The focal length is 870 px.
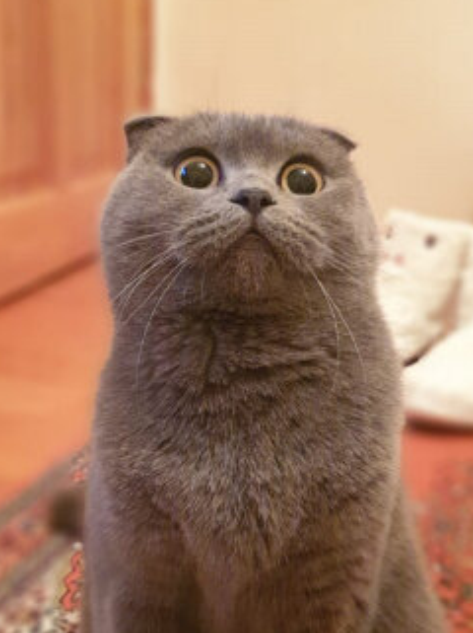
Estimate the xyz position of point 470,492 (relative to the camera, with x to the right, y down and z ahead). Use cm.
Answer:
(29, 22, 108)

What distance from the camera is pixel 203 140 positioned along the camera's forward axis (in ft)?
1.32

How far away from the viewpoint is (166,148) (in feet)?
1.34

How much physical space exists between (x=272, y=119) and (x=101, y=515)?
0.21 m

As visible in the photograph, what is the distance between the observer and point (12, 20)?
1978 mm

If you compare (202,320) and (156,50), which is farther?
(156,50)

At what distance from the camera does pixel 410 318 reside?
1.56 feet

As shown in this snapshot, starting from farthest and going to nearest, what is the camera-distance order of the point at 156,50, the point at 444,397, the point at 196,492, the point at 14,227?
the point at 14,227
the point at 444,397
the point at 156,50
the point at 196,492

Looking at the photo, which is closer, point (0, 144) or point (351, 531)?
point (351, 531)

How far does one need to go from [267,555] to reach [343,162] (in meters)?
0.19

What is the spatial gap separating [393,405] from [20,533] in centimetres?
82

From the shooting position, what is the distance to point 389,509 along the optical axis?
1.43 ft

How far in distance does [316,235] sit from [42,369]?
1.29 meters

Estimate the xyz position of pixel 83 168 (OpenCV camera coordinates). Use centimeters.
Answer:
(-37, -35, 206)

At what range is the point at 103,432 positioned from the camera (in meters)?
0.43

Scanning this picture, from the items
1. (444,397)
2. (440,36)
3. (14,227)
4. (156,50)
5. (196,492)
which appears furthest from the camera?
(14,227)

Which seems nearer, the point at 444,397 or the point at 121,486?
the point at 121,486

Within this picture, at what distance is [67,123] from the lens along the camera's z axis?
2.14 m

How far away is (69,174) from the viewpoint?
2.13 meters

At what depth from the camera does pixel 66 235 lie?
1.86 m

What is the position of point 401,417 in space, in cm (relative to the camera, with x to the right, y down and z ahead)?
(8, 5, 44)

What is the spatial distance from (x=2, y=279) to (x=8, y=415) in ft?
1.90

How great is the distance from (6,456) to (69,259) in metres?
0.34
